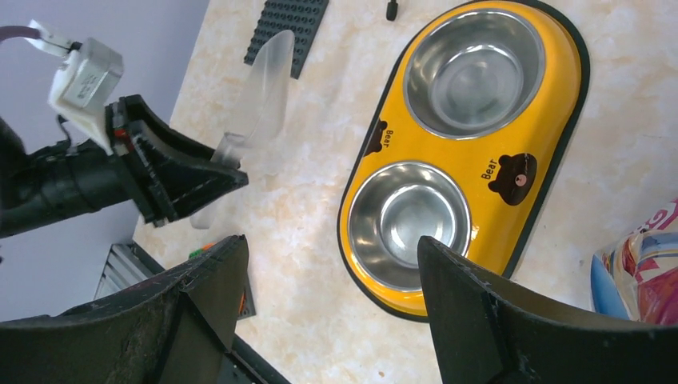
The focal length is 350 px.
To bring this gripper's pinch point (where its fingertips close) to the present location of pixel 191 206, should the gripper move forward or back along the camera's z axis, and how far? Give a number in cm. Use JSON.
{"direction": "forward", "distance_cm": 18.6}

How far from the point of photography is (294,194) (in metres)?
0.51

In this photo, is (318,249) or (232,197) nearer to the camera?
(318,249)

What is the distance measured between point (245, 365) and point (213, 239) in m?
0.21

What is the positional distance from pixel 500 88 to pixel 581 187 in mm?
129

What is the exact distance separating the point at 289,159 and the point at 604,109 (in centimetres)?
38.6

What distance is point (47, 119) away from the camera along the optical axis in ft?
1.96

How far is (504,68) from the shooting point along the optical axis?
36.8cm

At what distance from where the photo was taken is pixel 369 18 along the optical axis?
47.9 centimetres

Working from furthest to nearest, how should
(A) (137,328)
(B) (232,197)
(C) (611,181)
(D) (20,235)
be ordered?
1. (D) (20,235)
2. (B) (232,197)
3. (C) (611,181)
4. (A) (137,328)

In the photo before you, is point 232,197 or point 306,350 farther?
point 232,197

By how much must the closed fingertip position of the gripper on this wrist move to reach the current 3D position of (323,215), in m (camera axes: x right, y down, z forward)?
(-0.018, 0.009, 0.332)

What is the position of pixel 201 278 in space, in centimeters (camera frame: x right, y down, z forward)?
(-3.9, 2.4, 9.8)

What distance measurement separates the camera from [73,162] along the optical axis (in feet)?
0.91

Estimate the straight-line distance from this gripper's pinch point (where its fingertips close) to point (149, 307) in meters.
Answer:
0.08

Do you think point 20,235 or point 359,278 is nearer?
point 359,278

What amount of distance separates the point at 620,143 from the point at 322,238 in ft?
1.13

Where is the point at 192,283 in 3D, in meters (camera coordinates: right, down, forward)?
(-0.040, 0.024, 0.093)

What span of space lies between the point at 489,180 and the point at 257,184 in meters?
0.36

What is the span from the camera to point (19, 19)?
530 millimetres

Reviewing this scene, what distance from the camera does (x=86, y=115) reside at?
0.24 meters

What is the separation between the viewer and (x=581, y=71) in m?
0.34

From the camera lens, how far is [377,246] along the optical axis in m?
0.41

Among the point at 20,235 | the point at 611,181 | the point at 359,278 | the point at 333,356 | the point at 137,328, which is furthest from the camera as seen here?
the point at 20,235

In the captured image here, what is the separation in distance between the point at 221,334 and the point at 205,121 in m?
0.60

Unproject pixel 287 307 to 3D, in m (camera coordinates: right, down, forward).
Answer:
(-0.074, 0.162, 0.495)

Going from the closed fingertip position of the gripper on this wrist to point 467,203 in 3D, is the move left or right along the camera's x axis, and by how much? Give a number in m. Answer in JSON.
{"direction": "right", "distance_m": 0.129}
